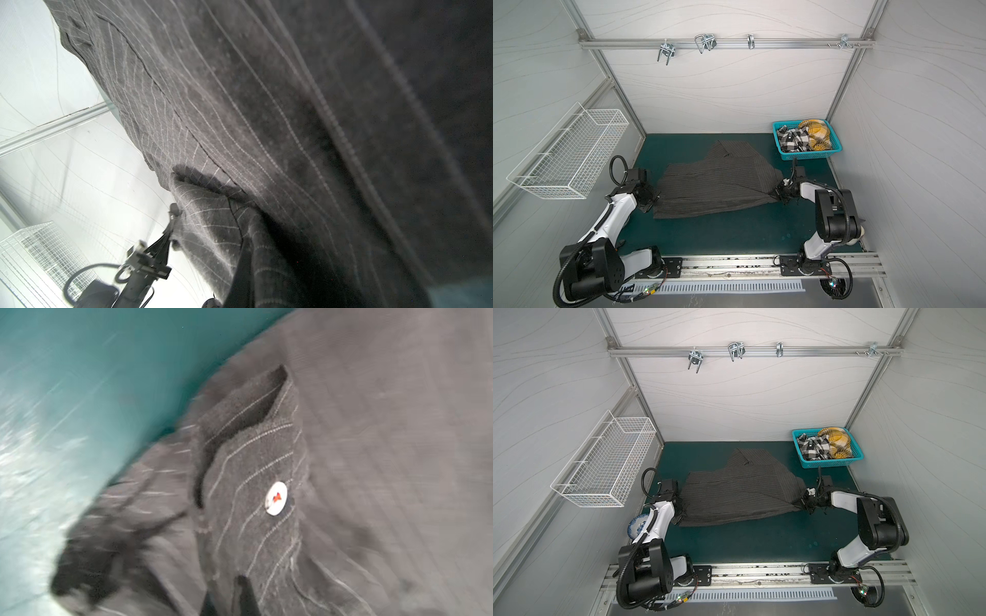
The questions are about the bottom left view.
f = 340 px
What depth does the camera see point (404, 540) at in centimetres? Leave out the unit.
19.6
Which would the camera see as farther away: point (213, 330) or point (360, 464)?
point (360, 464)
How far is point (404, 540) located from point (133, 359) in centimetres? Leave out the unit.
16.7
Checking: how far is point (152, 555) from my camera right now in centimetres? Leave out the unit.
15.1
